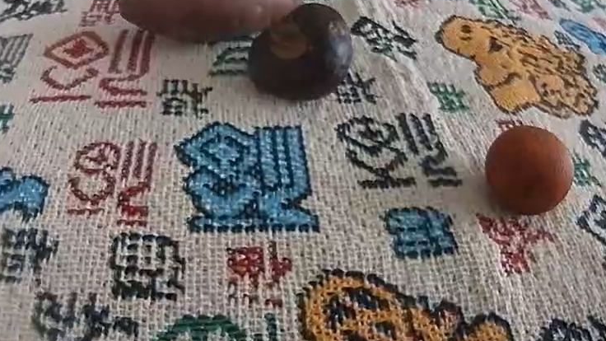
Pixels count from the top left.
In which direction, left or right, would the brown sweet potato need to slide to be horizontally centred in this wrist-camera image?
Right
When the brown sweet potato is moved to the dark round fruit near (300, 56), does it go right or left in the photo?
Right
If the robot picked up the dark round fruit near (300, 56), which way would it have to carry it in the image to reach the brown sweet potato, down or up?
Up
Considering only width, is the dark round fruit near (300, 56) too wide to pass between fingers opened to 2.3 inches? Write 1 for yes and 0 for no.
0
